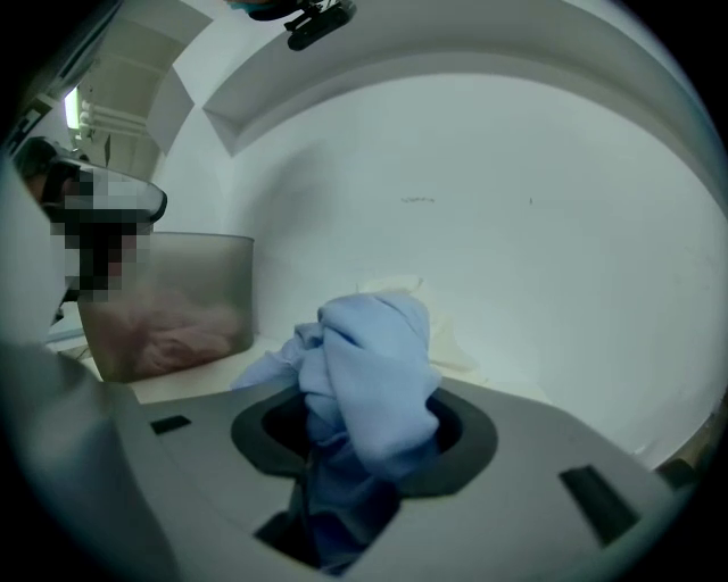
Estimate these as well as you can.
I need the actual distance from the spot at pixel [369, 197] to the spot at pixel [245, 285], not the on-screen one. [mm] about 288 mm
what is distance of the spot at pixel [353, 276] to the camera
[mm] about 287 mm
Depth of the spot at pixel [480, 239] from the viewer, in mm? about 207 mm
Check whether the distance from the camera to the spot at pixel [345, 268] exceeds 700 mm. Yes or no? no
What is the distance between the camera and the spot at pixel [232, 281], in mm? about 280 mm
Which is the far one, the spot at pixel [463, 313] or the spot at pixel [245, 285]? the spot at pixel [245, 285]
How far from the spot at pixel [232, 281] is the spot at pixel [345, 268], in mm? about 217 mm
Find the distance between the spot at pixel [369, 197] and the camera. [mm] about 261 mm
